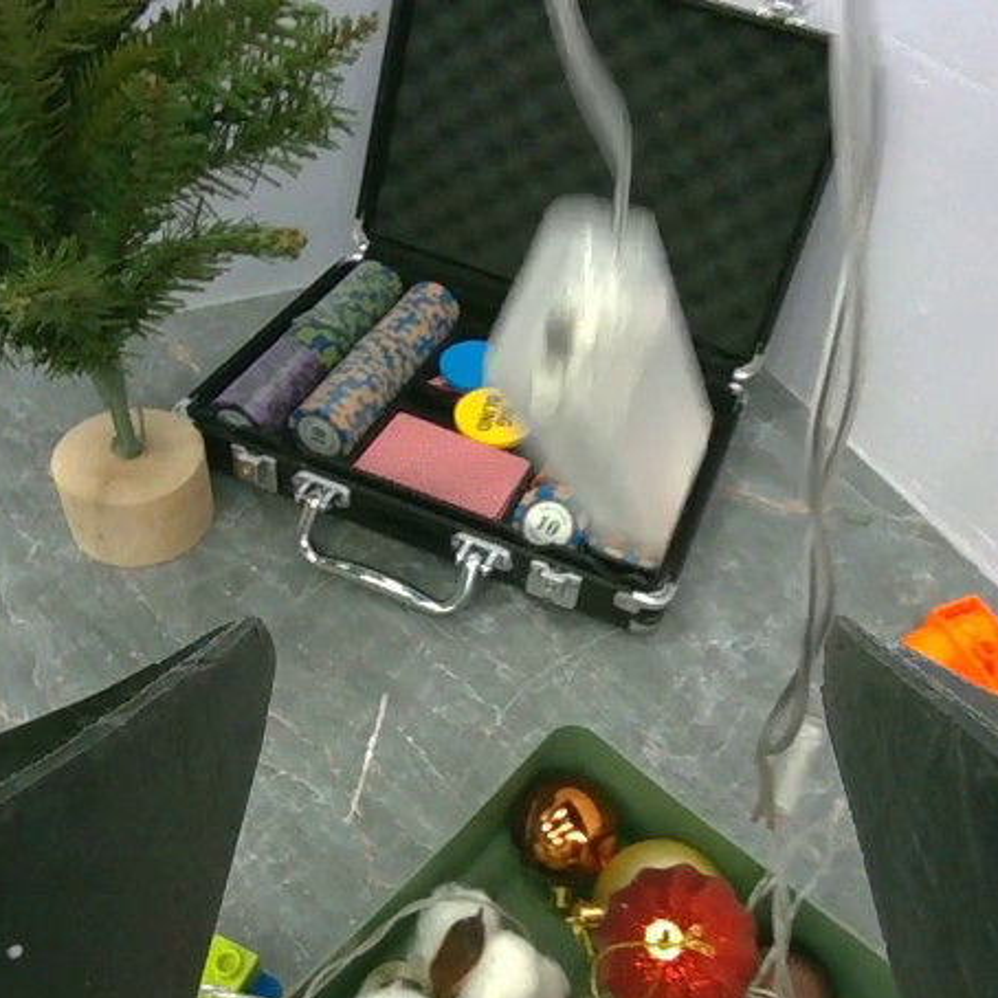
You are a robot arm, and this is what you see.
If you swept your gaze across the photo from one side edge to the other, which edge, left or right, should you start from to reach the red bauble as late as possible? Return JSON. -> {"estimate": "left"}
Are both of these false from the camera's view: 'the red bauble is left of the gripper' and 'the gripper is right of the red bauble'? Return JSON. -> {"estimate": "yes"}
